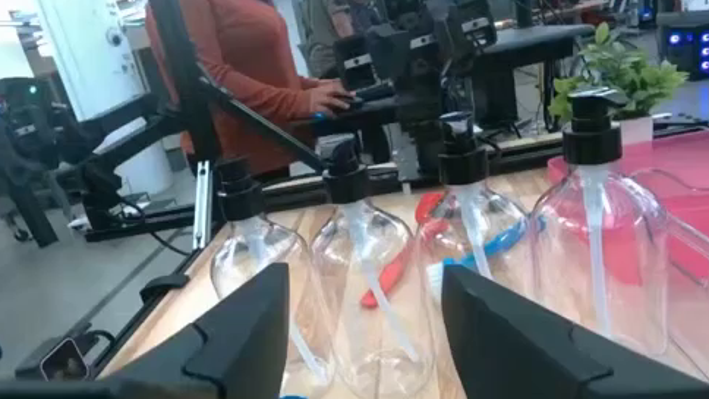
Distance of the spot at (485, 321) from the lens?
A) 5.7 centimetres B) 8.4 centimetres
B

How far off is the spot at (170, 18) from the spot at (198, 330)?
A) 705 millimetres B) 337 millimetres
A

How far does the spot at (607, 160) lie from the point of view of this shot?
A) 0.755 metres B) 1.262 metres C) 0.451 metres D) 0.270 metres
D

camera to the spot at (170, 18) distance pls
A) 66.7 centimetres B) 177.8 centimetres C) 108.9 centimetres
A

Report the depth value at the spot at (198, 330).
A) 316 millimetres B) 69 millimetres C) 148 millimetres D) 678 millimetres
B

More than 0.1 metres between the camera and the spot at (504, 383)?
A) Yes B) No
B

